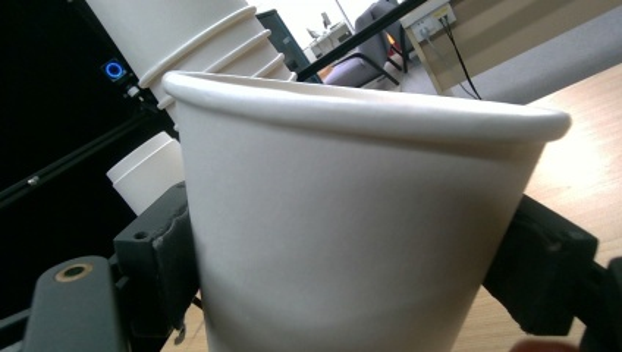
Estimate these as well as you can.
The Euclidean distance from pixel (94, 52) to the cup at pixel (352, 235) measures 153.8 cm.
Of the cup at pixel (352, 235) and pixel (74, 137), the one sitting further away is pixel (74, 137).
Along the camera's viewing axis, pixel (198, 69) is 17.2 cm out.
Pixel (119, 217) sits 111.0 cm from the camera.
